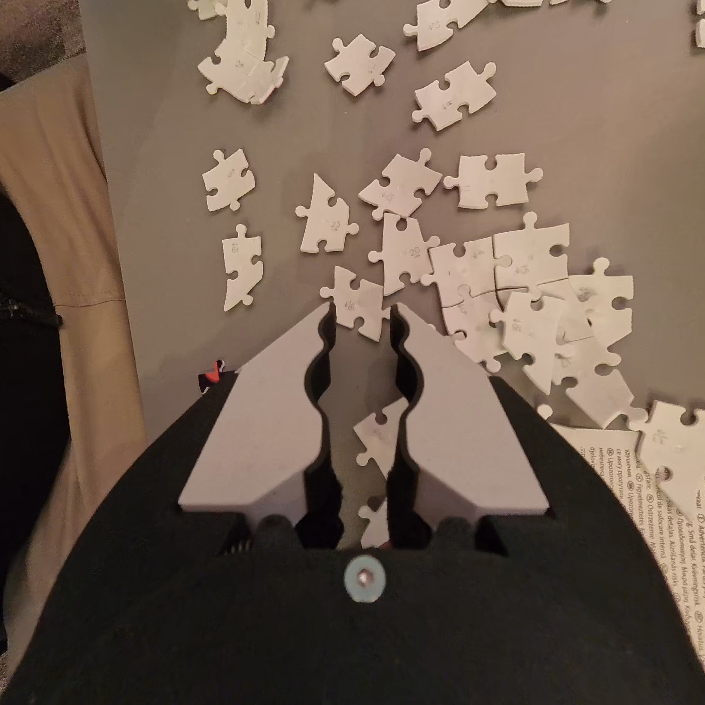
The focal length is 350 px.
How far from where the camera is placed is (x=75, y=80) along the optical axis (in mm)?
265

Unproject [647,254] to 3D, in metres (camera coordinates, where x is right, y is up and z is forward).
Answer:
(0.122, 0.041, 0.137)

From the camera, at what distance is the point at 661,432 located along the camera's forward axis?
0.131 m

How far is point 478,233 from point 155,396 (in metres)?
0.194

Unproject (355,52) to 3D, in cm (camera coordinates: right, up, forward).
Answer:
(0.2, 16.0, 17.7)

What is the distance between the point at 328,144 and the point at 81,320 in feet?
0.656

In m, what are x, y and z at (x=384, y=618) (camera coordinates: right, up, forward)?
(0.004, -0.035, 0.047)

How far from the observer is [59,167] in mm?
257

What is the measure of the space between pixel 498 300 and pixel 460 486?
0.360ft

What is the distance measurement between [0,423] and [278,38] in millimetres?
268

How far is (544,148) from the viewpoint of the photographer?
0.493 feet

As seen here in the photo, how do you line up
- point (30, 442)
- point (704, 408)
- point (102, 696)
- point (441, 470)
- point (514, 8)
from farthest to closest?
point (30, 442) → point (514, 8) → point (704, 408) → point (441, 470) → point (102, 696)

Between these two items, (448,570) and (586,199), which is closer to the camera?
(448,570)

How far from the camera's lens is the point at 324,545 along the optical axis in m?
0.168

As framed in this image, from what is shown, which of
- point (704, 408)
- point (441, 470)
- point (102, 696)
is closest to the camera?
point (102, 696)

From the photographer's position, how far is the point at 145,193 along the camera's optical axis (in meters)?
0.214

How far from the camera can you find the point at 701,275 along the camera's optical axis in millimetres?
131

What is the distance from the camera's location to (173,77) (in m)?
0.213

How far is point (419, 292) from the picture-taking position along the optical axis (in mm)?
163

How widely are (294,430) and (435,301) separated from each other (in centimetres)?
10.6

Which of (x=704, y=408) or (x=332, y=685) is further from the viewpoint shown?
(x=704, y=408)

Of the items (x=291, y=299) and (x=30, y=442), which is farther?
(x=30, y=442)

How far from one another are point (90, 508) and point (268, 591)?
0.776 ft
